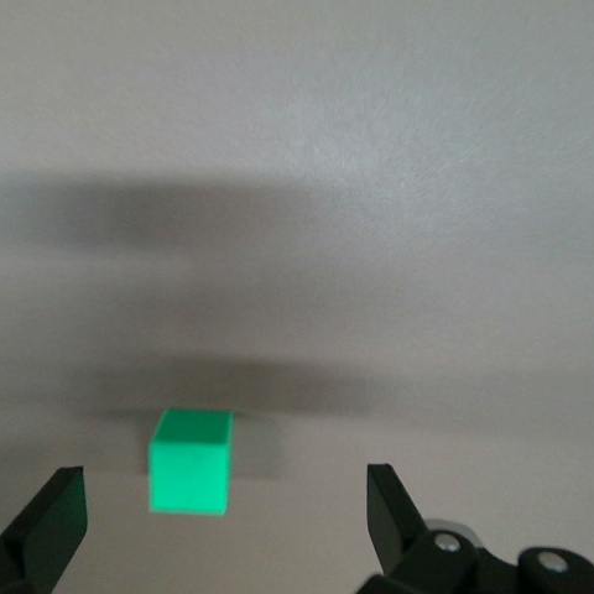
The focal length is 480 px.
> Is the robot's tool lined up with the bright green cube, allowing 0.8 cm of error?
No.
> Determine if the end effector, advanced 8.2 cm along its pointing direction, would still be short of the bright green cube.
No.
